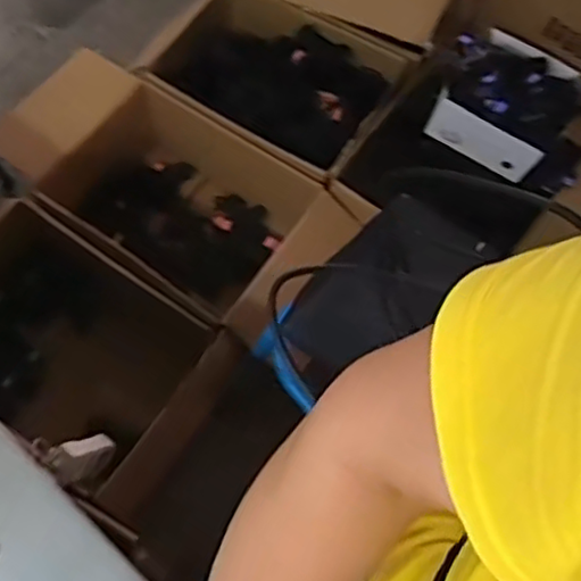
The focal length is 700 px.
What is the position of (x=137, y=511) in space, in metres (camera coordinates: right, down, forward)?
(-0.222, 0.311, 1.022)

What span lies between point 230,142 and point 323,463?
1.025 metres

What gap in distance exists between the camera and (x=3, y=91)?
5.352 ft

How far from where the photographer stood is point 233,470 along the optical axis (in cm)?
110.1

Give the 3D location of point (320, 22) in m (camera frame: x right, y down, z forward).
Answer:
(0.060, -0.532, 1.348)

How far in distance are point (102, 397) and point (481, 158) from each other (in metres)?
0.782

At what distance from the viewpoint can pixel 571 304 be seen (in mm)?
227

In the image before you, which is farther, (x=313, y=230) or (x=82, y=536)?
(x=313, y=230)

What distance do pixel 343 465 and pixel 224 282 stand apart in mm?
1092

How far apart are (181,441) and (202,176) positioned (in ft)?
1.903

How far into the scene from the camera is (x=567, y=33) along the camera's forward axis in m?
1.266

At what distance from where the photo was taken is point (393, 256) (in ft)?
2.676

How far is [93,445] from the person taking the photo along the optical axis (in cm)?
100.7

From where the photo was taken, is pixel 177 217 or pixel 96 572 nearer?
pixel 96 572

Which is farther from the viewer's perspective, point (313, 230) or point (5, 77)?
point (5, 77)

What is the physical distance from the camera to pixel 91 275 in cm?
125.6

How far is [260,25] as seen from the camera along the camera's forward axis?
1.396m

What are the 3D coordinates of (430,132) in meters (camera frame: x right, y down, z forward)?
(0.234, -0.271, 1.206)

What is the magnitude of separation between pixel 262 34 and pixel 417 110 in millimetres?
399

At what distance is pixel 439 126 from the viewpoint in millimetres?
1180

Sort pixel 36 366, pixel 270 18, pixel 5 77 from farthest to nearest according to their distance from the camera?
pixel 5 77
pixel 270 18
pixel 36 366

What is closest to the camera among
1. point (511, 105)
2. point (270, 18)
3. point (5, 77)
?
point (511, 105)

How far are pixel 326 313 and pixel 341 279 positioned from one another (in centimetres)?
4.2
